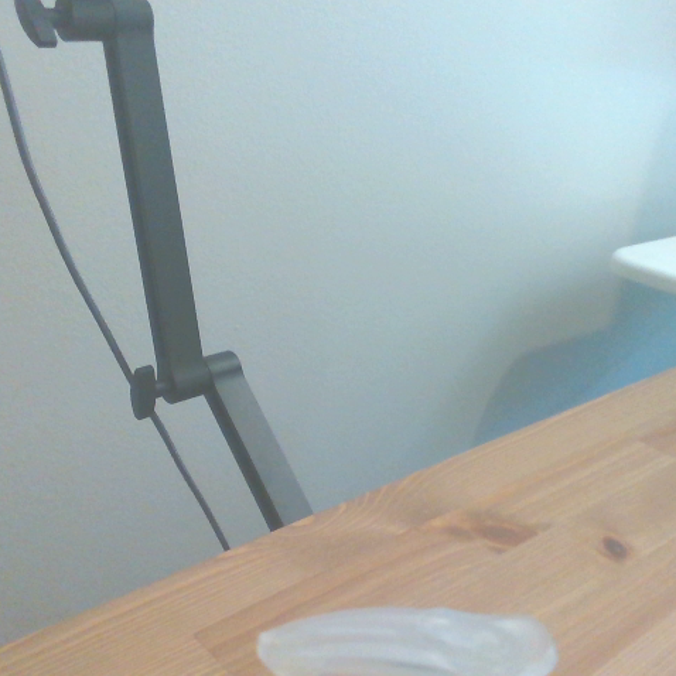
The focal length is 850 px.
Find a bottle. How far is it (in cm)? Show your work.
Location: (406, 645)
Opposite edges: (258, 641), (553, 641)
Size in the image = 553 − 258 = 295 px
Real size ≈ 13.8 cm
Depth = focal length × real size / size in the image = 850 × 13.8 / 295 = 39.8 cm
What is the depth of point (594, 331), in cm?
116.9
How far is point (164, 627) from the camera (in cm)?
39.3
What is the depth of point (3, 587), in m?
0.734
